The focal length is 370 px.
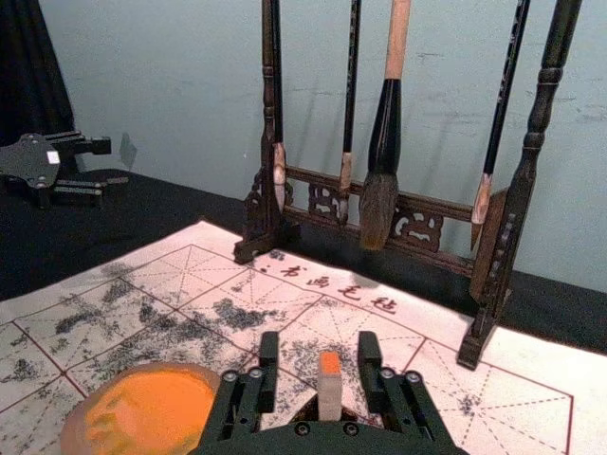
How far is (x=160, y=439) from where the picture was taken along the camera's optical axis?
8.26 inches

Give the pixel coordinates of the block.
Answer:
(329, 384)

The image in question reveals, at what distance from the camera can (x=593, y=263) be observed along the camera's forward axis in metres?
0.366

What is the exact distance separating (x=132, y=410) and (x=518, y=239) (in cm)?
28.5

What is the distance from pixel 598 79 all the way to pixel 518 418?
294mm

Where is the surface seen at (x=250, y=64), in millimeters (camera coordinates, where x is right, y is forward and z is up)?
(-72, 532, 233)

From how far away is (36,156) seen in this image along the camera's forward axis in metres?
0.327

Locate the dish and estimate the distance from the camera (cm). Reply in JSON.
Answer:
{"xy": [143, 413], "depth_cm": 22.6}

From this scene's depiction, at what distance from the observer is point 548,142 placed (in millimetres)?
358

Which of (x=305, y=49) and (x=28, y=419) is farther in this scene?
(x=305, y=49)

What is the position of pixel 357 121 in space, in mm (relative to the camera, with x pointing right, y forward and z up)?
(69, 464, 132)

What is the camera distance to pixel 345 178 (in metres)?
0.342

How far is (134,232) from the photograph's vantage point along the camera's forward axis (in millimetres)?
504

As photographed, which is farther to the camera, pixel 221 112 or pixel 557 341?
pixel 221 112

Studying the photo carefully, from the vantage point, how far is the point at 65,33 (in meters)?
0.766

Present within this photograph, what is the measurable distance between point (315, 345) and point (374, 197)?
0.422ft

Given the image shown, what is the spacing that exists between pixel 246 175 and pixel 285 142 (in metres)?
0.099

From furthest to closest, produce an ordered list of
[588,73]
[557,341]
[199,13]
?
[199,13]
[588,73]
[557,341]

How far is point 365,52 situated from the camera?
1.416ft
